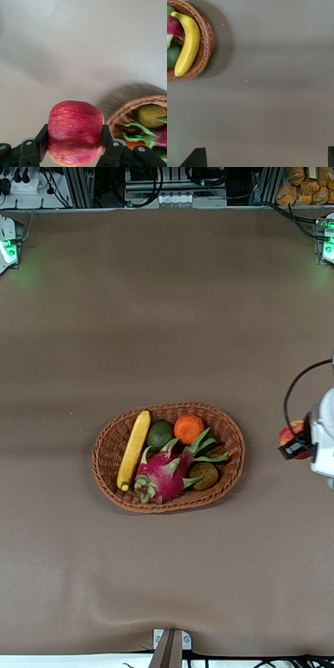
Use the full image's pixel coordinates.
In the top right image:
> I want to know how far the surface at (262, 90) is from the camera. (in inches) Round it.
25 in
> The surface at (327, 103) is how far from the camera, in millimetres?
557 mm
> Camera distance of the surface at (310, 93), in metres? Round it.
0.57 m
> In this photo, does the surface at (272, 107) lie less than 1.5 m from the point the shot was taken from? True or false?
true
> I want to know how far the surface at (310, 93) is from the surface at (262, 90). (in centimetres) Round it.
15 cm
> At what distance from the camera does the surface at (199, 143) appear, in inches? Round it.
32 in
